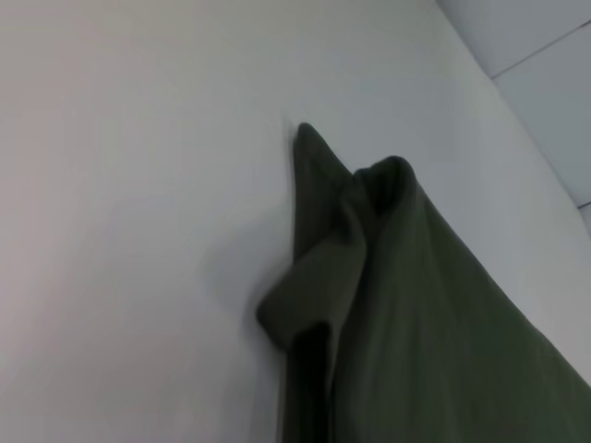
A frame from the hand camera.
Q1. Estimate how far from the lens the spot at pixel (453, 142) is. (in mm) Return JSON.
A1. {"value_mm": 577}

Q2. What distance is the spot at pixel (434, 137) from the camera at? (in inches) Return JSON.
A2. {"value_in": 20.9}

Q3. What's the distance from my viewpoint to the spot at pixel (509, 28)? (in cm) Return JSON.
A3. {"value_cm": 85.8}

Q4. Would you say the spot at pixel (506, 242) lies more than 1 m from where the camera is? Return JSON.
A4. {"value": false}

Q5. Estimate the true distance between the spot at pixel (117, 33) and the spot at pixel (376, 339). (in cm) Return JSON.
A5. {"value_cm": 17.8}

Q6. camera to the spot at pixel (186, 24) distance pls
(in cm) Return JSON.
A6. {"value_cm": 27.6}

